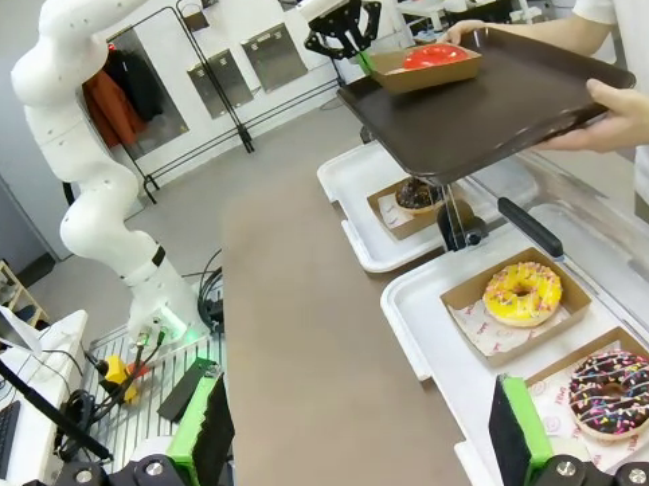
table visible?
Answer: yes
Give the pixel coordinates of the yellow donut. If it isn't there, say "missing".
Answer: column 520, row 293
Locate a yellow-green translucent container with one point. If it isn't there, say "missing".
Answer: missing
